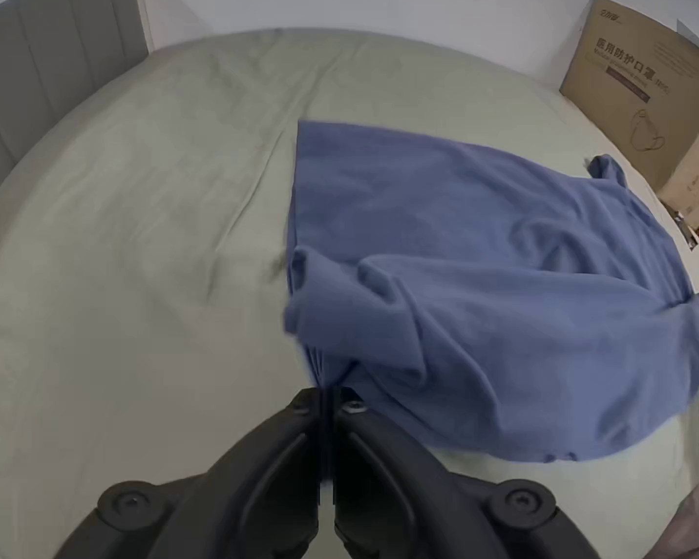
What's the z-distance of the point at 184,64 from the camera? ~38.4 cm.
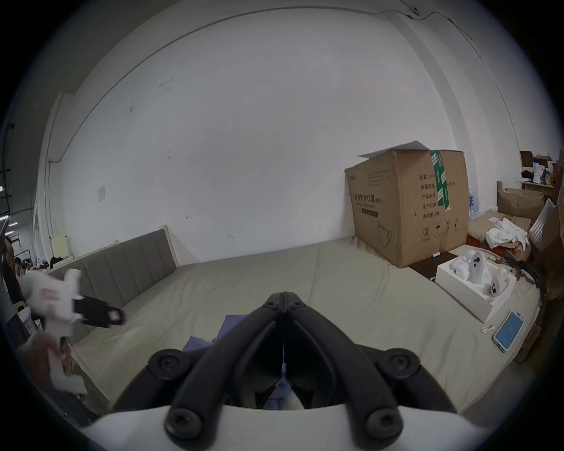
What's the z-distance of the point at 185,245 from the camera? ~125.5 cm.
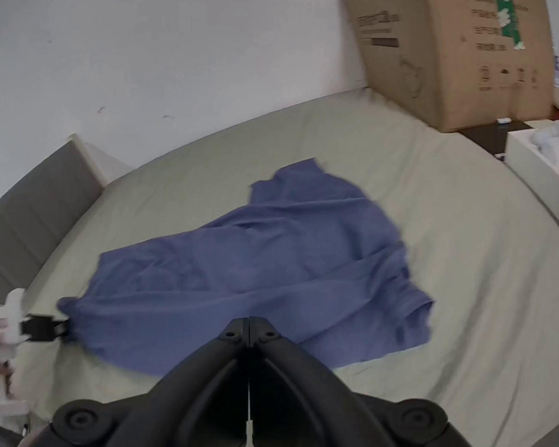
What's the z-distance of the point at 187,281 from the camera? ~35.9 cm.
